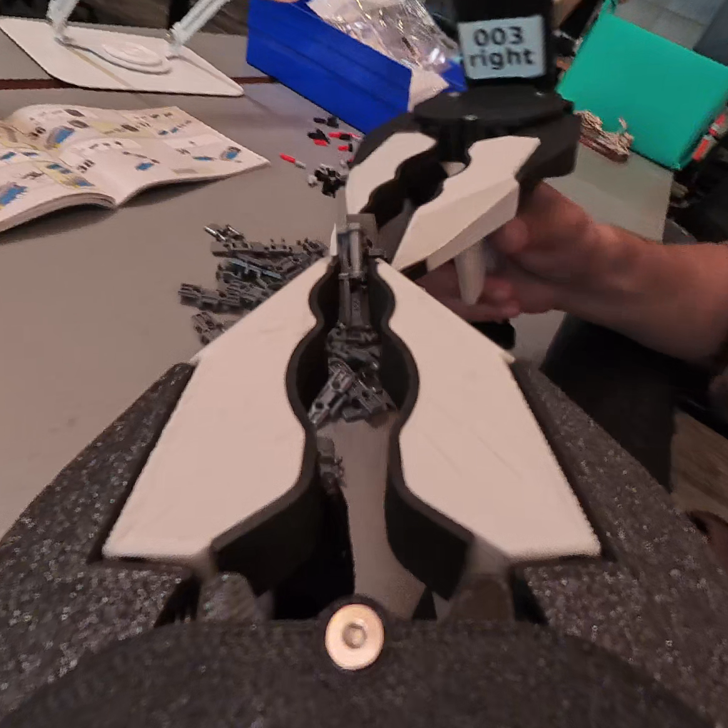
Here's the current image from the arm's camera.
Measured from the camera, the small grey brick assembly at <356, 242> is 14 cm away.
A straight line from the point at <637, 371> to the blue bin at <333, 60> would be 53 cm long.
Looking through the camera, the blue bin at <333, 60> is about 62 cm away.
